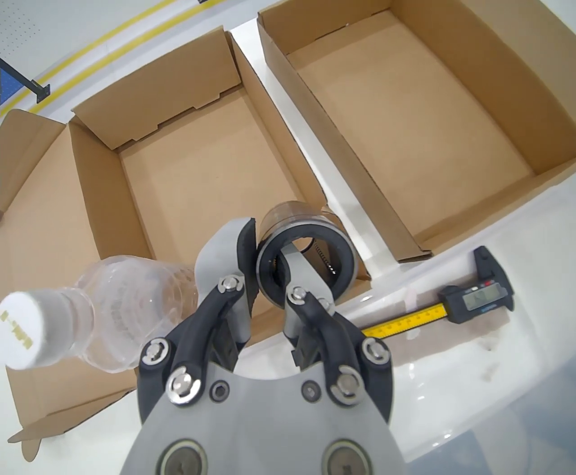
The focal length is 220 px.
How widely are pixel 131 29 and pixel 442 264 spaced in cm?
245.3

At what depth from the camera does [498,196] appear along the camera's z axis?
229mm

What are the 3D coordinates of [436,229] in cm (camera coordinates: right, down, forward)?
(18.2, -1.2, 23.3)

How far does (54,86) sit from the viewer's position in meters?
1.499

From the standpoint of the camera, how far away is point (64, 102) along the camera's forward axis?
57.71 inches

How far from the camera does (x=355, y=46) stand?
0.932 feet

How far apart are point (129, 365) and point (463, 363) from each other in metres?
0.295

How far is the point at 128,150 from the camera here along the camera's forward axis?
29.8 centimetres

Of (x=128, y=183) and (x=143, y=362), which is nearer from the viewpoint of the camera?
(x=143, y=362)

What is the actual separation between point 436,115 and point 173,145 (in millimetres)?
342

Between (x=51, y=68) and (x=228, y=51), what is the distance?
92.97 inches

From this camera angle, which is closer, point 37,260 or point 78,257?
point 78,257

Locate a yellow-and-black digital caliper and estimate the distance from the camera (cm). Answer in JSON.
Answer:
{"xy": [454, 306], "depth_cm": 20.2}

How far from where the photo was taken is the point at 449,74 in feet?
0.854

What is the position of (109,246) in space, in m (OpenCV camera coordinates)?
(-0.170, 0.007, 0.218)

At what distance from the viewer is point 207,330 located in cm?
7.8

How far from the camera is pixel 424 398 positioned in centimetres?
20.6

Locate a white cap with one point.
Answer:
(27, 330)
